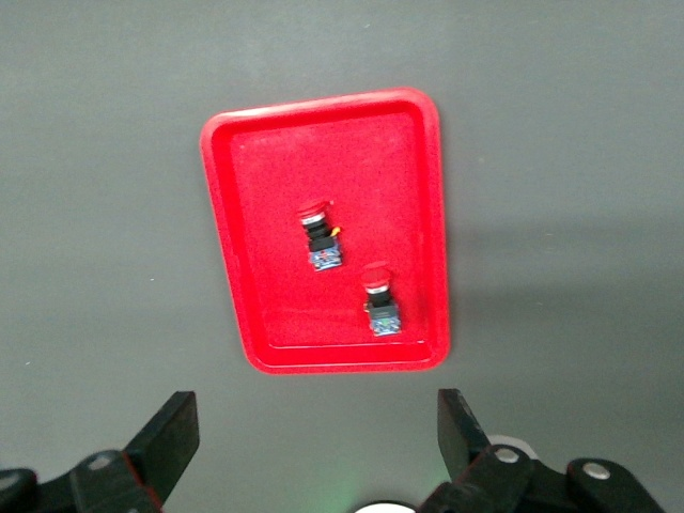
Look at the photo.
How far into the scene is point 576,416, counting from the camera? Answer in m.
About 0.538 m.
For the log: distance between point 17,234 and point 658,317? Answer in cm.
About 83.8 cm.
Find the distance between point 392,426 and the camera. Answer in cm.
About 58.1 cm.
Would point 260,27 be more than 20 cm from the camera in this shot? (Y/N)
Y.
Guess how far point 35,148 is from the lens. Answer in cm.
About 52.9 cm.
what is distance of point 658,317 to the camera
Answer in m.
About 0.486 m.
